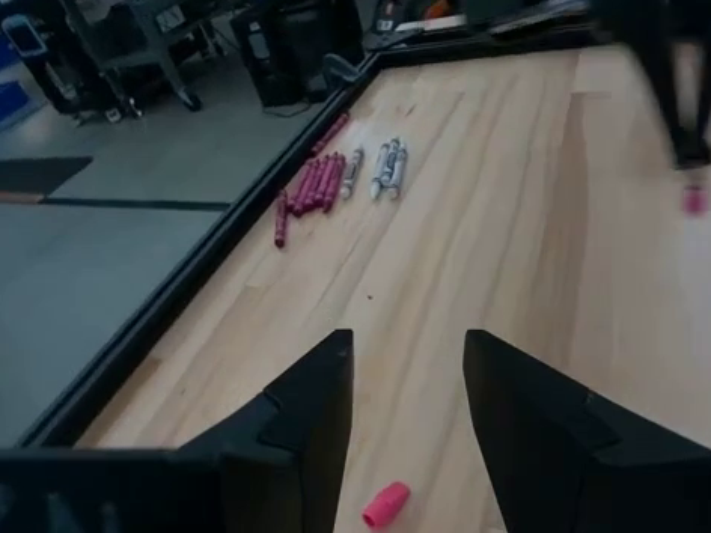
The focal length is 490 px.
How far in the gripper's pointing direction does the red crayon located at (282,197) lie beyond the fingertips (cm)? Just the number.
34.5
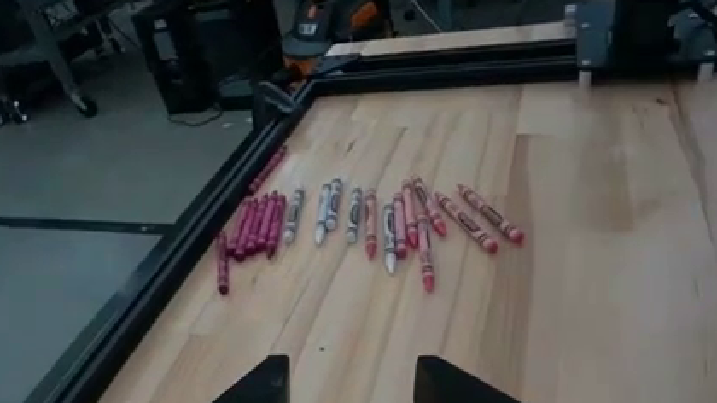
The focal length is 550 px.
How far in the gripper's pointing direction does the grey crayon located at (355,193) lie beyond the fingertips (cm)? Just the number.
41.0
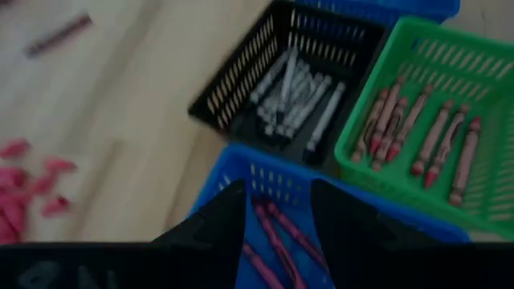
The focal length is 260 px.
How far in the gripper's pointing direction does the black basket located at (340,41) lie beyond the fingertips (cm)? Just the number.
17.5
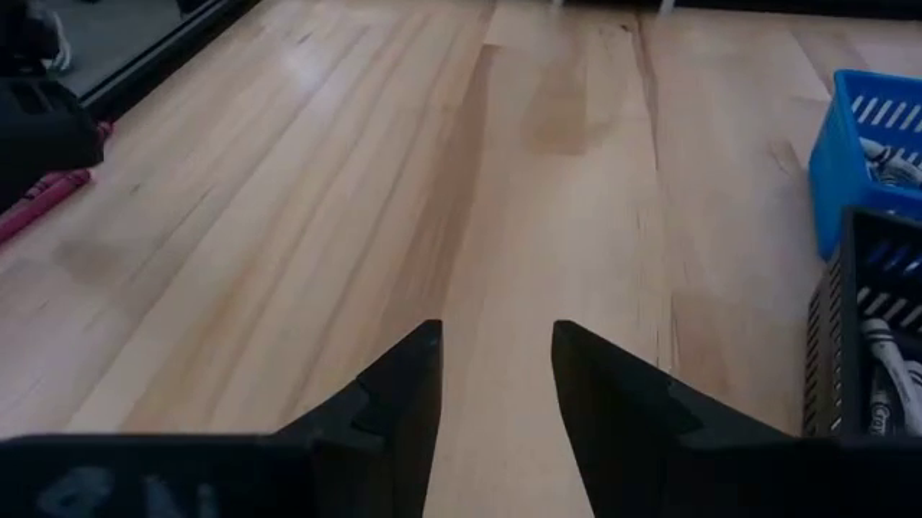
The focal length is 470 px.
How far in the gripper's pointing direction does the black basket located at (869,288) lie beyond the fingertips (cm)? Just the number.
9.6
